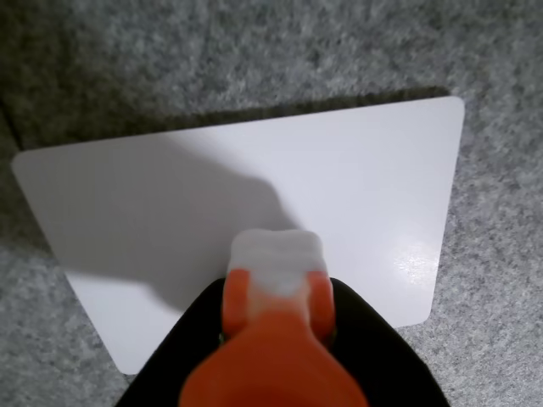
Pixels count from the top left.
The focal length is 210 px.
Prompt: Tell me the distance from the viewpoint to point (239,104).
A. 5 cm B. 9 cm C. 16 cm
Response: B

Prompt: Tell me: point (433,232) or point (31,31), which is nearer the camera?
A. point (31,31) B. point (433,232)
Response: A

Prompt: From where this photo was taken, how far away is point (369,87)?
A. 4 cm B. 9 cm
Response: B

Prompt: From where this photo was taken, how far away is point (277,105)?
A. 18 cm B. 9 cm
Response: B

